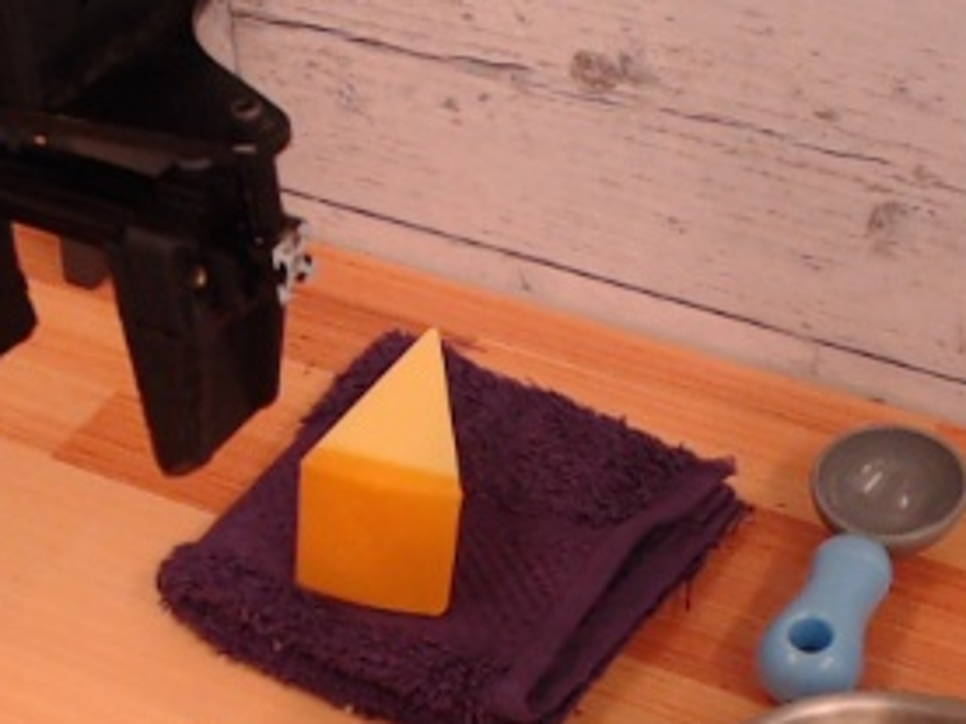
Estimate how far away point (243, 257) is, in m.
0.329
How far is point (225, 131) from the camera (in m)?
0.315
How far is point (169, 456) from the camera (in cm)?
35.8
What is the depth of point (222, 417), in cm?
36.2
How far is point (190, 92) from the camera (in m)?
0.324
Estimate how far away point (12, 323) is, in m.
0.395
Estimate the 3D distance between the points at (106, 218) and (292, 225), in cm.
3.3
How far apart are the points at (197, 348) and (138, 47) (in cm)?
4.8
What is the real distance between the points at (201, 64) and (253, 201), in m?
0.026
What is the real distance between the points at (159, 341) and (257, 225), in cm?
2.6
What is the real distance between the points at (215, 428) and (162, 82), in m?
0.056
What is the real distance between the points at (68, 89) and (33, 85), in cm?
0.7
